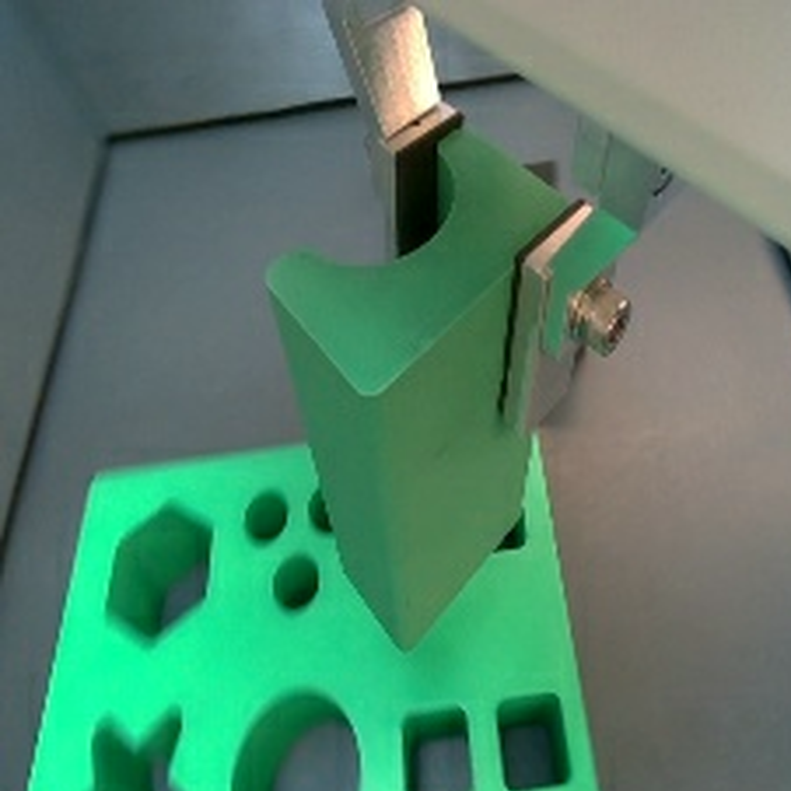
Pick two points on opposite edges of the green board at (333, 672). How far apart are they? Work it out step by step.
Actual size ≈ 22.8 cm
Opposite edges: (54, 672), (575, 672)
Size in pixels = 575 - 54 = 521 px
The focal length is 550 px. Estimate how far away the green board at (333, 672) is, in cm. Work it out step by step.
Distance = focal length · actual size / size in pixels = 550 · 22.8 / 521 = 24.1 cm
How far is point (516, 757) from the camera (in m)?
0.261
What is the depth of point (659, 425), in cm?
33.2
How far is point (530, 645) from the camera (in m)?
0.235
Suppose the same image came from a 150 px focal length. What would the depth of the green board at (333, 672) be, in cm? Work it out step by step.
Distance = focal length · actual size / size in pixels = 150 · 22.8 / 521 = 6.6 cm
